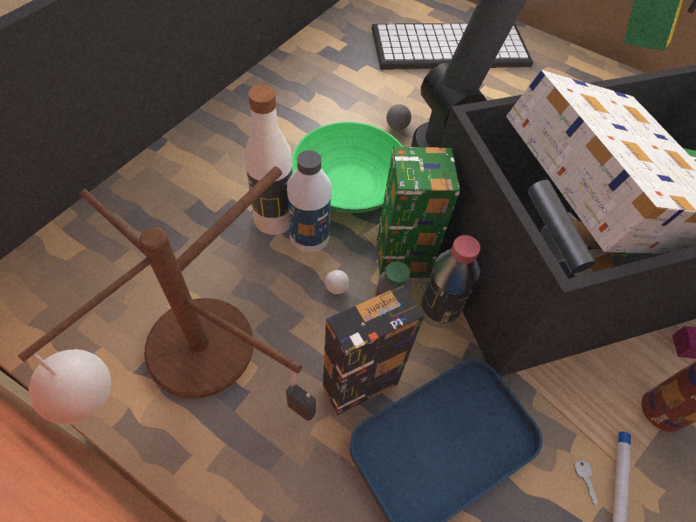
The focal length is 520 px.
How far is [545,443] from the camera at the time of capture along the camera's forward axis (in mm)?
624

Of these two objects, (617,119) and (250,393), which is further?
(250,393)

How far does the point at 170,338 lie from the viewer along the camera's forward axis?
2.150ft

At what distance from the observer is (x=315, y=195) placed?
2.163 ft

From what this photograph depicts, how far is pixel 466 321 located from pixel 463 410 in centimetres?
12.3

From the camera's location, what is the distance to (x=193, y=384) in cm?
62.5

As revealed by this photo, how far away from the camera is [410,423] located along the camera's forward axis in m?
0.625

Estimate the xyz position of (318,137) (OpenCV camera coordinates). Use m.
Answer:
(-0.047, -0.197, 0.834)

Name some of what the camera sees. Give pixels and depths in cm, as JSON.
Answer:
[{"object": "box", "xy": [611, 163], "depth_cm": 50.1}, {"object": "ball", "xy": [70, 387], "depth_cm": 45.0}, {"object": "bowl", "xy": [351, 163], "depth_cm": 85.1}, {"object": "keyboard", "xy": [437, 46], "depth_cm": 101.8}]

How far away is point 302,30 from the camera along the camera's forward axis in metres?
1.051

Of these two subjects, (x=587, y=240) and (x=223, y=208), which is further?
(x=223, y=208)

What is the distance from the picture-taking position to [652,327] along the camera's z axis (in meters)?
0.694

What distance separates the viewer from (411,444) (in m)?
0.612

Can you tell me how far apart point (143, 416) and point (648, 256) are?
2.242 feet

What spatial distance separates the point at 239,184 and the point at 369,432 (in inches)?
16.82

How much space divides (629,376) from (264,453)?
1.547ft

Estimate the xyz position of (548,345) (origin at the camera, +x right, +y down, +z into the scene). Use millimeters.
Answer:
(235, 100, 613)
